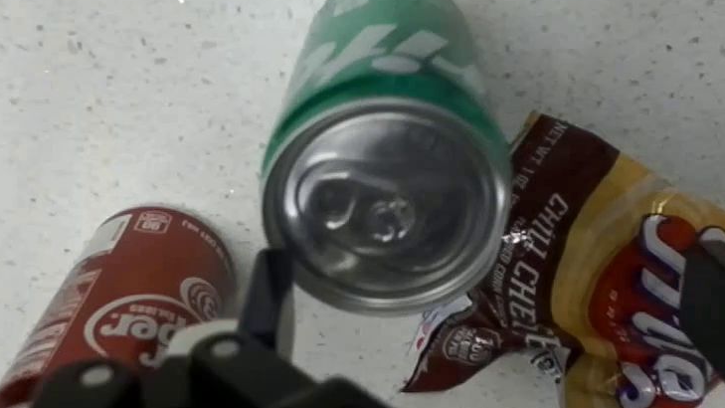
> I want to know how far the red can @ [136, 291] is from the camera. (Unit: centimetres) Leave out the unit.
23
> camera to the spot at [93, 102] distance pls
(Unit: centimetres) Leave out the unit.
25
> Please tell me the depth of the spot at [647, 168] as seen from the camera. (Unit: centimetres) Leave out the unit.
27
> Checking: how far is the spot at [647, 168] from the red can @ [136, 291] in centimetres? Leave out the unit.
18
> In this picture, how far from the camera is the spot at [239, 357] in centimetres? Leave out the unit.
11
> Are the camera and the spot at [448, 226] separated by more than 20cm?
No
> Tell me the distance from the viewpoint to the spot at [596, 62]. (Unit: centimetres) Leave out the unit.
25
> Tell me if the spot at [421, 376] is farther away than the spot at [132, 314].
Yes
